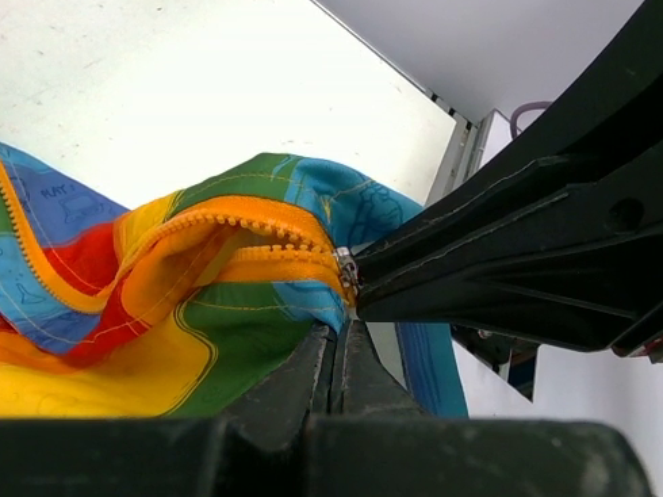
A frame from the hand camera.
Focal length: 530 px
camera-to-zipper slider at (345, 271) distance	15.0 centimeters
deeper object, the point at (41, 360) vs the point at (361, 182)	the point at (41, 360)
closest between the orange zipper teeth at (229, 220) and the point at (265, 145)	the orange zipper teeth at (229, 220)
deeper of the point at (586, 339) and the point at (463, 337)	the point at (463, 337)
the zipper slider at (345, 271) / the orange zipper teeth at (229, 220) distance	3.5 centimeters
